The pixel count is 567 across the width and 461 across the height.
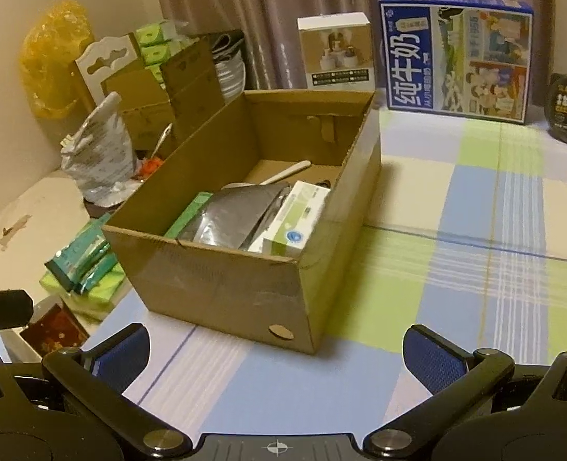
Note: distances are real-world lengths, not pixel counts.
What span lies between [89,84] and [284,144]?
1.078m

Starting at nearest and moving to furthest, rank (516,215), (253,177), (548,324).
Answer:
(548,324) → (516,215) → (253,177)

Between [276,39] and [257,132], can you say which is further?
[276,39]

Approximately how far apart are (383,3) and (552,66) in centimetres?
112.7

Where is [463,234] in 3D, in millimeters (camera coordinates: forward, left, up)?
(449, -226, -5)

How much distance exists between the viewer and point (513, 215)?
1.494ft

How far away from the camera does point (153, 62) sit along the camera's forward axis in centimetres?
140.5

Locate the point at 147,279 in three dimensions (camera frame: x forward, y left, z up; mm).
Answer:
(384, 141, -51)

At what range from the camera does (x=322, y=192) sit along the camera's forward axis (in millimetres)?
456

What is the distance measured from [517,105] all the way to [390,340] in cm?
53.1

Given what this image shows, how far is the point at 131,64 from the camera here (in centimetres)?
134.1

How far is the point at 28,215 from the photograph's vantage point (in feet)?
4.148

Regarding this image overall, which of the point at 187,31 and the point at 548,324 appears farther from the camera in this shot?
the point at 187,31

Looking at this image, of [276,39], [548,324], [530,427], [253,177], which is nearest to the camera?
[530,427]

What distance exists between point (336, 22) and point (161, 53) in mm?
988

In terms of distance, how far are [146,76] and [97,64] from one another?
0.364 metres

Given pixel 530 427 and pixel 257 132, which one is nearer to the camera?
pixel 530 427

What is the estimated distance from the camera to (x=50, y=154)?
1.515 meters

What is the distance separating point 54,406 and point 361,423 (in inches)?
11.11

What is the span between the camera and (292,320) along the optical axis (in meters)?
0.327

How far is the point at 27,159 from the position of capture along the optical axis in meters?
1.411

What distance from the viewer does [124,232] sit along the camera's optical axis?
34.5 centimetres

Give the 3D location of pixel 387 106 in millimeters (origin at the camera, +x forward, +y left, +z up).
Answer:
(738, -209, 250)
